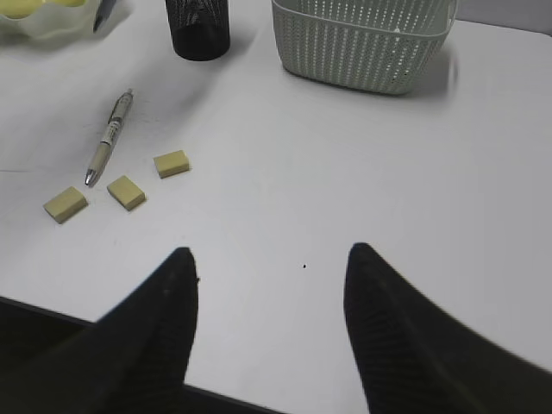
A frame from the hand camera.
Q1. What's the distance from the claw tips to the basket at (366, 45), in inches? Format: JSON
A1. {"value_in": 15.4}

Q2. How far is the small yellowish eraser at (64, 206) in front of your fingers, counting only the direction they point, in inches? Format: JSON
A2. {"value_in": 9.8}

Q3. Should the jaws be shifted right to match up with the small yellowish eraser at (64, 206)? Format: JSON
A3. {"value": false}

